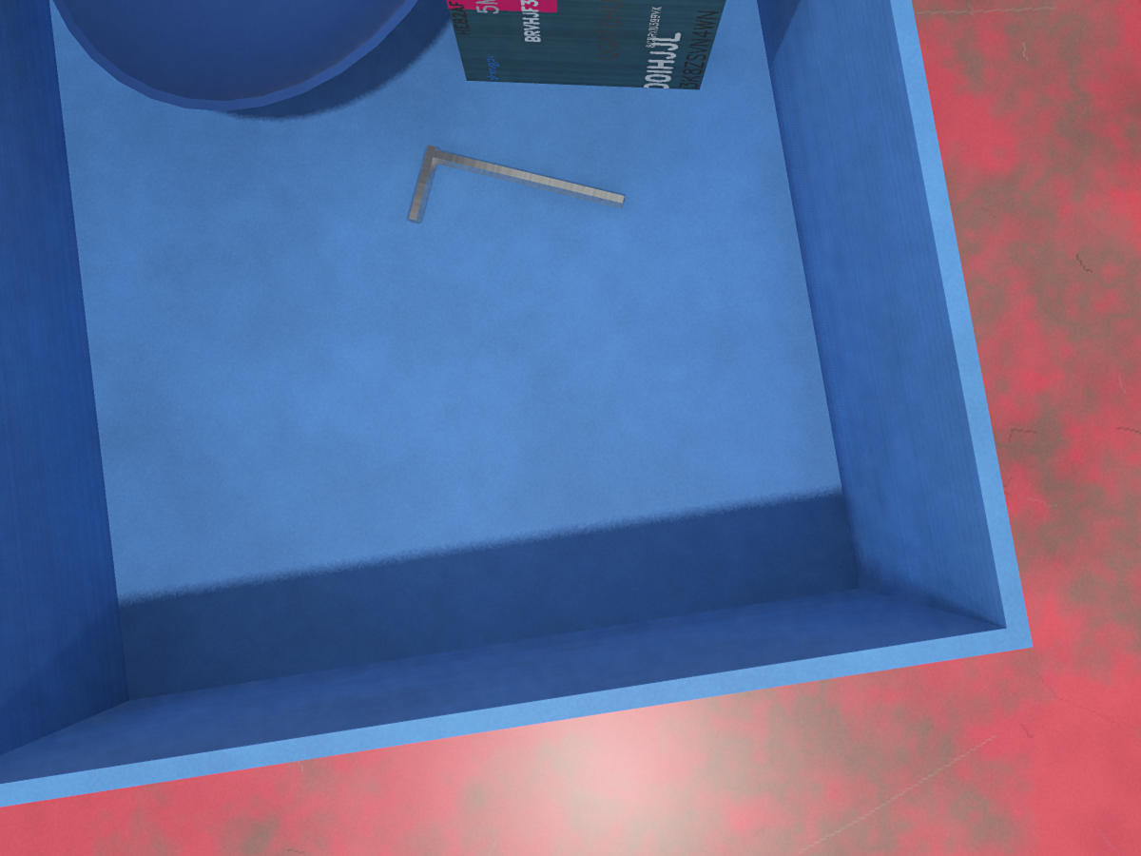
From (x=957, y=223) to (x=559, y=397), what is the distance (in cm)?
15.3

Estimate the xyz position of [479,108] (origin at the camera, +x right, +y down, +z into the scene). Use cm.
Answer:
(-3.2, -11.3, 35.5)

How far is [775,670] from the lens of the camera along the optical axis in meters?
0.224

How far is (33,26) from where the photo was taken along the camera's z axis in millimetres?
344

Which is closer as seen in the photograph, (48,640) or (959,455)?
(959,455)

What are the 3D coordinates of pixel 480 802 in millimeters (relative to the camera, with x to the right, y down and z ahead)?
(-30, 126, 339)

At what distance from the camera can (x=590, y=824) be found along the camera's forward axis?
33.8 centimetres

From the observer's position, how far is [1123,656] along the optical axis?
1.122ft

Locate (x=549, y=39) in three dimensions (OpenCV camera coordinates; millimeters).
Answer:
(-7, -124, 322)

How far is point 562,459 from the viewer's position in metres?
0.345

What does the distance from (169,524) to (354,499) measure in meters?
0.064

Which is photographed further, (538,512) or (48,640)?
(538,512)

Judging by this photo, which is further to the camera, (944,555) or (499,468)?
(499,468)

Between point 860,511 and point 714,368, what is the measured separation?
6.9 cm

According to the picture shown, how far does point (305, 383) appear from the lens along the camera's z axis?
0.348m

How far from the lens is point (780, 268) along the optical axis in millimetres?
350

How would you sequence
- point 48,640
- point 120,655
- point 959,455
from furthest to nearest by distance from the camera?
point 120,655, point 48,640, point 959,455

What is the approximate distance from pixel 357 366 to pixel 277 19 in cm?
11.3

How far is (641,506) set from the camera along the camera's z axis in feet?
1.128

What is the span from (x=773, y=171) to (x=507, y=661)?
0.629ft

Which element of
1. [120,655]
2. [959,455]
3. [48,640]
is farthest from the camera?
[120,655]

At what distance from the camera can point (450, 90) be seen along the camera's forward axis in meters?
0.356

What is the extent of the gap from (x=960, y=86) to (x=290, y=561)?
28.9 cm
